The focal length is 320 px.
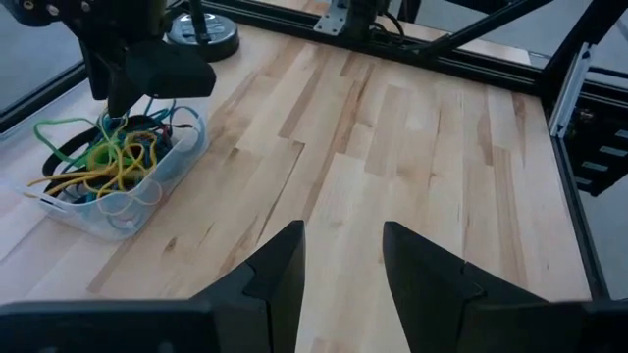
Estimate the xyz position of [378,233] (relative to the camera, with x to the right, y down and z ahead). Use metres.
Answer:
(0.071, 0.063, 0.366)

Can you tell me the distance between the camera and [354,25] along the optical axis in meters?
0.60

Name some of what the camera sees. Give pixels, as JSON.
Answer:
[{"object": "bands", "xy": [103, 158]}]

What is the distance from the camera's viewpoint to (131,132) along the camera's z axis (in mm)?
369

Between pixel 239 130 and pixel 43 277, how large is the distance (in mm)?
269

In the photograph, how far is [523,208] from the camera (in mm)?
409

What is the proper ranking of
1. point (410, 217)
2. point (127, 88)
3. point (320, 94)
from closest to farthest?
point (127, 88)
point (410, 217)
point (320, 94)

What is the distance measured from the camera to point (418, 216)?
15.19 inches

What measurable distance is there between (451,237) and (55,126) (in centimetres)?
53.3

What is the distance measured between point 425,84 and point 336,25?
210 mm

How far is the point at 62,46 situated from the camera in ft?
6.51

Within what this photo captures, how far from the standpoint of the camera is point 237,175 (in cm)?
40.0

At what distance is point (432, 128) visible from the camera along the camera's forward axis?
49.3cm

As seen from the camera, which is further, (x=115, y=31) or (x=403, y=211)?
(x=403, y=211)

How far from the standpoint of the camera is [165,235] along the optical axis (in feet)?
1.11

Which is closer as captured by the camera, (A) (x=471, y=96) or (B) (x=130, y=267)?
(B) (x=130, y=267)

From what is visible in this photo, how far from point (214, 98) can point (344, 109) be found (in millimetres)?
204

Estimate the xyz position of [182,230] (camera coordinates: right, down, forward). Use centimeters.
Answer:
(-14.7, 5.6, 34.5)
